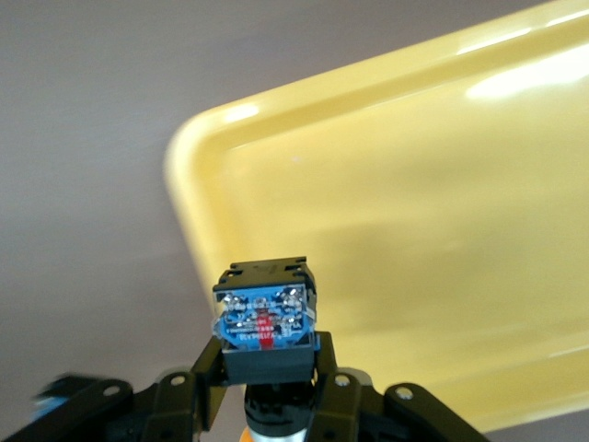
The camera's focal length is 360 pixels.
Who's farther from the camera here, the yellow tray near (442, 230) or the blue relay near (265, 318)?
The yellow tray
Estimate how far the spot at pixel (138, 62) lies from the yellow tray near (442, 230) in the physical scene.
23.5 cm
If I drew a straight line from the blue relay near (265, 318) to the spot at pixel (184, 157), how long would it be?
12.6 cm
